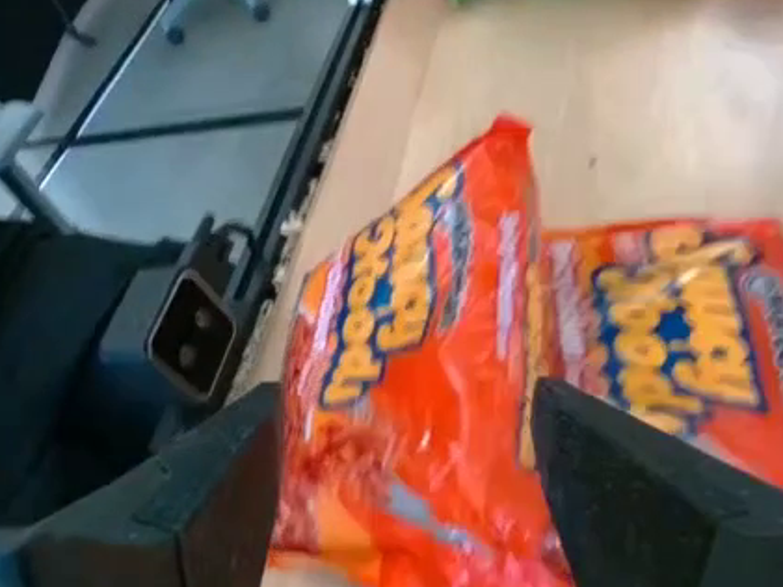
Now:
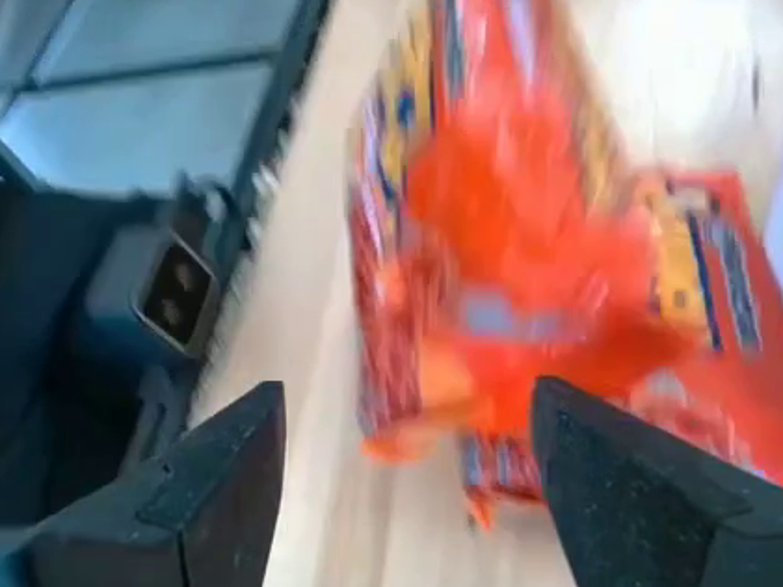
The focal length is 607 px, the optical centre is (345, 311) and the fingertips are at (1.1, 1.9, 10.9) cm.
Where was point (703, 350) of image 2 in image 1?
[747, 410]
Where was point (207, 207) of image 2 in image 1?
[231, 250]
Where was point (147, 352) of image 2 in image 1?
[160, 399]
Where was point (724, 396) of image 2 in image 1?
[771, 461]
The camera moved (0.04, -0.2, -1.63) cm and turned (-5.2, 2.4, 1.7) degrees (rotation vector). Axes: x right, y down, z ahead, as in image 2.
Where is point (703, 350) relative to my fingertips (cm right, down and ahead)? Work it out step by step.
Same point in image 1: (747, 410)
Lens distortion: small
With the camera's turn undone = (747, 410) rotated by (5.2, -2.4, -1.7) degrees = (710, 341)
Parallax in y = 341 − 350 = -9 px, too small to triangulate
Depth ≈ 19.1 cm
Right of the camera = (x − centre x) × depth / focal length = (703 − 345) × 19.1 / 607 = 11.3 cm
Down from the camera = (y − centre y) × depth / focal length = (350 − 311) × 19.1 / 607 = 1.2 cm
From the fingertips = (right, down, depth) − fingertips = (11.3, 1.2, 19.1) − (1.1, 1.9, 10.9) = (10.2, -0.7, 8.2) cm
Between the fingers? no
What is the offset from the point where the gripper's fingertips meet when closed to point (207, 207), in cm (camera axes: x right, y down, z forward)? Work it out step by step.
Same point in image 1: (231, 250)
Lens distortion: small
With the camera's turn undone = (231, 250) rotated by (5.2, -2.4, -1.7) degrees = (200, 197)
Parallax in y = 197 − 207 = -10 px
Pixels from centre = 197 − 311 = -114 px
Depth = (focal length × move down − pixels from centre × move ahead) / parallax = (607 × (-0.2) − (-114) × (-1.63)) / (-10) = (-121.4 − 185.82) / (-10) = -307.22 / (-10) = 30.7 cm
Right of the camera = (x − centre x) × depth / focal length = (207 − 345) × 30.7 / 607 = -7.0 cm
Down from the camera = (y − centre y) × depth / focal length = (207 − 311) × 30.7 / 607 = -5.3 cm
From the fingertips = (right, down, depth) − fingertips = (-7.0, -5.3, 30.7) − (1.1, 1.9, 10.9) = (-8.1, -7.2, 19.8) cm
Between the fingers? no
